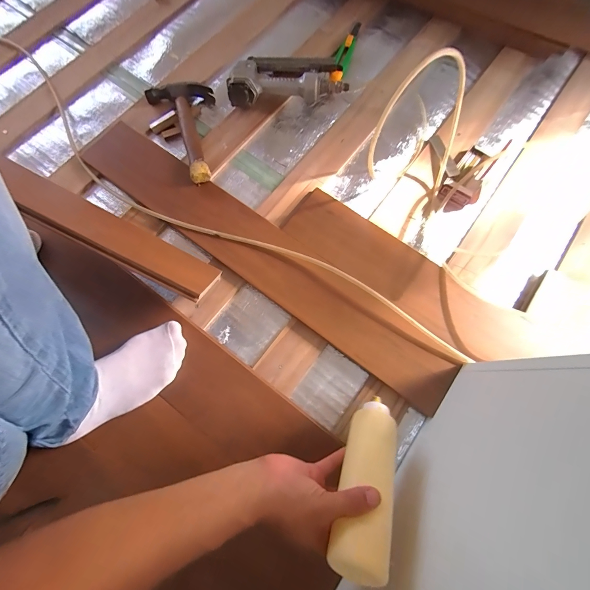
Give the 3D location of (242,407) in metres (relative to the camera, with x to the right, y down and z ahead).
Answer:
(-0.090, 0.189, 0.489)

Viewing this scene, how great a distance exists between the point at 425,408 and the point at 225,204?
20.51 inches

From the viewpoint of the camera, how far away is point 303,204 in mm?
582

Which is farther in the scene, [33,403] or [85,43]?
[85,43]

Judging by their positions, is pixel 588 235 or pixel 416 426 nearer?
pixel 416 426

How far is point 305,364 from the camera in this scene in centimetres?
51.5

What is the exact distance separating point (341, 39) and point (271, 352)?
783mm

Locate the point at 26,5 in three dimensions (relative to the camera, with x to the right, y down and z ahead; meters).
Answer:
(-0.687, -0.740, 0.739)

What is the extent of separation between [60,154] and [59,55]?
0.996 ft

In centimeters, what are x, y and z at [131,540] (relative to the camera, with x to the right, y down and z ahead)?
(-14.4, 21.6, 25.4)

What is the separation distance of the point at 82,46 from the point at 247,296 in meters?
0.77

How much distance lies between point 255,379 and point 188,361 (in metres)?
0.13

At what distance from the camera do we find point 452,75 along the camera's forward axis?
692 mm

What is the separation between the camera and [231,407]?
492mm

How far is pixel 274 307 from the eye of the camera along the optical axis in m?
0.55

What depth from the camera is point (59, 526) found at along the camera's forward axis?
0.846 ft

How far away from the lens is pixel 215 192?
588 millimetres

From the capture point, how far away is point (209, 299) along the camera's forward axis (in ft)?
1.78

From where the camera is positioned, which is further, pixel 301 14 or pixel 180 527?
pixel 301 14

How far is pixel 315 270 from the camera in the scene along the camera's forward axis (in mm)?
533

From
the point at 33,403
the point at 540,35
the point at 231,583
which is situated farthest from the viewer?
the point at 540,35

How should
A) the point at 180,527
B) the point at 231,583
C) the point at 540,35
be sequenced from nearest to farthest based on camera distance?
the point at 180,527, the point at 231,583, the point at 540,35

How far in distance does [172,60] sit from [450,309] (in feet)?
2.78
